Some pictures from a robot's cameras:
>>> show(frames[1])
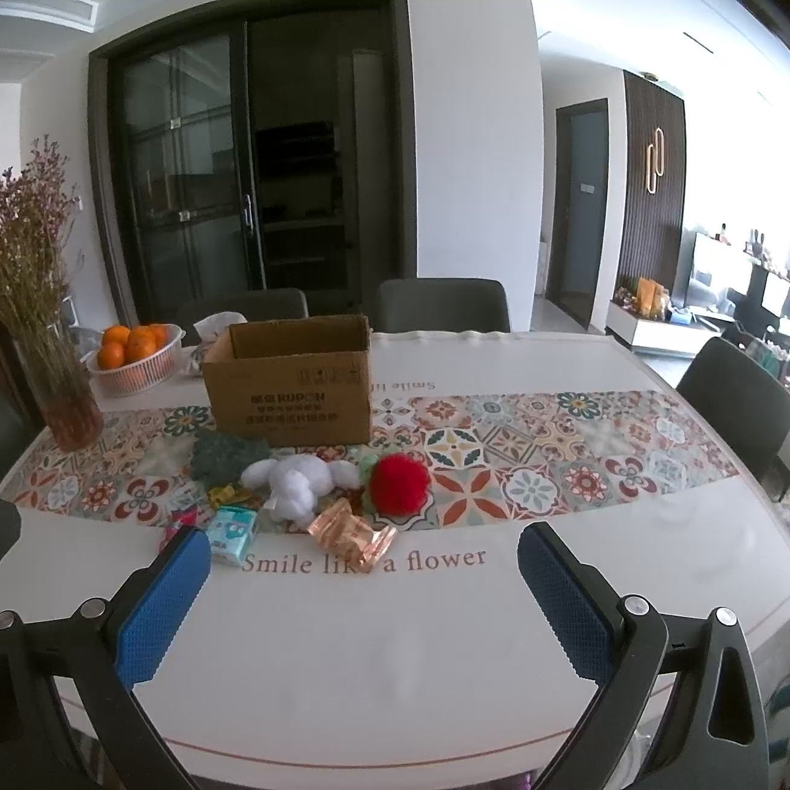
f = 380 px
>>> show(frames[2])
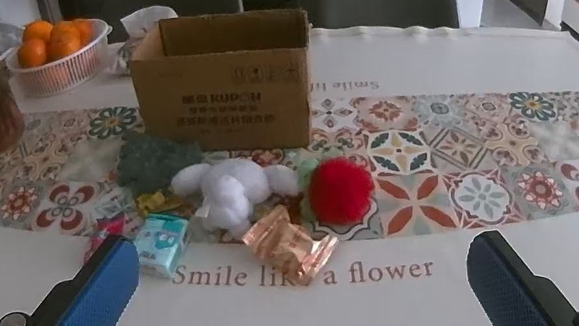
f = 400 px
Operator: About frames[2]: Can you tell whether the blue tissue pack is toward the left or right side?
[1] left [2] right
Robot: [1] left
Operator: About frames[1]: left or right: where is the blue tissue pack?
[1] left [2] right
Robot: [1] left
